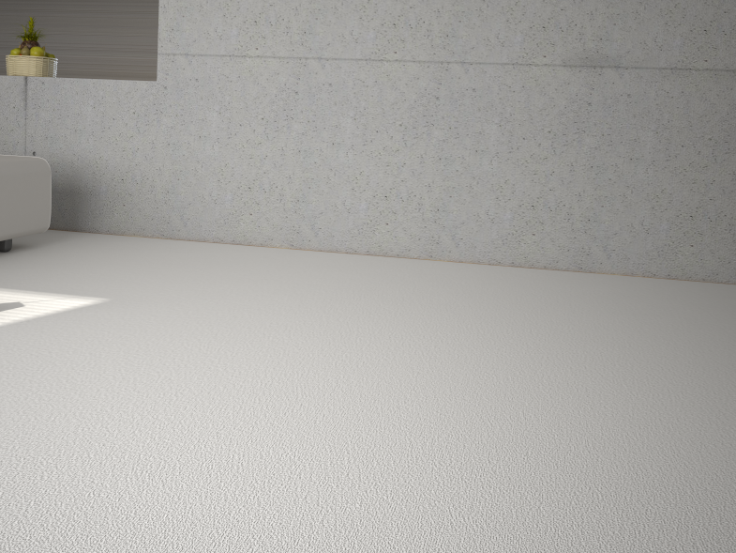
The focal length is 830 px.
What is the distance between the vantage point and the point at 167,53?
5.15 m

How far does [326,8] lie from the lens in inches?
193

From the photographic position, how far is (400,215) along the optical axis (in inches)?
198

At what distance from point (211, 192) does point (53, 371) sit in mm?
2781

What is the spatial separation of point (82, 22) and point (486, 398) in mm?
8623

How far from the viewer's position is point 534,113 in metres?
4.77

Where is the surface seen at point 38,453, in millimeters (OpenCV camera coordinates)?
(-776, 412, 1997)

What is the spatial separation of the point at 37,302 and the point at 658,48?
349cm

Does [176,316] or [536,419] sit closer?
[536,419]

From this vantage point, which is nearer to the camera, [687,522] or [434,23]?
[687,522]

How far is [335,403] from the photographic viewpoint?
244cm

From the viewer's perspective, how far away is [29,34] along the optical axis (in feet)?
18.8

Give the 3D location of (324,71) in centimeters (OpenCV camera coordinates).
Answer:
(-26, -125, 497)

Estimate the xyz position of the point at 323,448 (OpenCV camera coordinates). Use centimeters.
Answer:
(-11, 42, 212)

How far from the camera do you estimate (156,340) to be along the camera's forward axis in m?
3.00

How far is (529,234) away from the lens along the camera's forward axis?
16.1 feet

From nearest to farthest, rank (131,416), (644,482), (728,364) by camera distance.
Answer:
(644,482) < (131,416) < (728,364)

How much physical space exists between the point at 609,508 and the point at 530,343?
4.49 feet

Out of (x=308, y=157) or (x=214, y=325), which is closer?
(x=214, y=325)

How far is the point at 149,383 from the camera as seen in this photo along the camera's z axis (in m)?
2.53

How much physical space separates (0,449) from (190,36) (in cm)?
365

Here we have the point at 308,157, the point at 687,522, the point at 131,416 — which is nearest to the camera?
the point at 687,522

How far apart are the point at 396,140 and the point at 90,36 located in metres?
6.11
